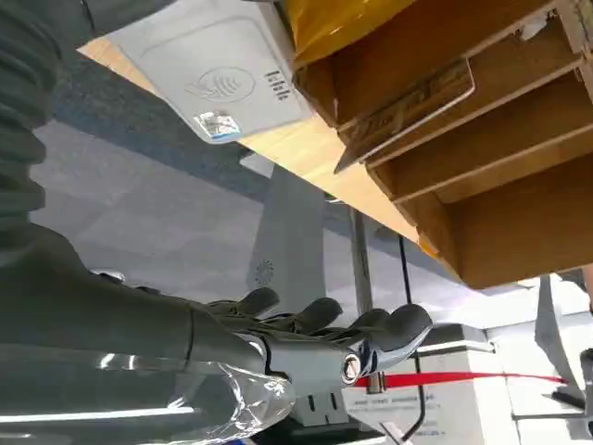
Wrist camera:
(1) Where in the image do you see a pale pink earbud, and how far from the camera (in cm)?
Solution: pale pink earbud not visible
(2) Nearer to camera: the white card sensor at x=215, y=74, or point x=308, y=425?
Solution: the white card sensor at x=215, y=74
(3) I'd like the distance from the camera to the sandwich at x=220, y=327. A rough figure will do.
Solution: no sandwich visible
(4) Estimate the distance between the camera and point x=154, y=205. A rough figure will do.
Solution: around 199 cm
(5) How far does the camera sit from the box at x=548, y=222? A rough figure will do.
Solution: around 21 cm
(6) How far from the camera would you say the brown card is? A rough figure will do.
Solution: around 15 cm
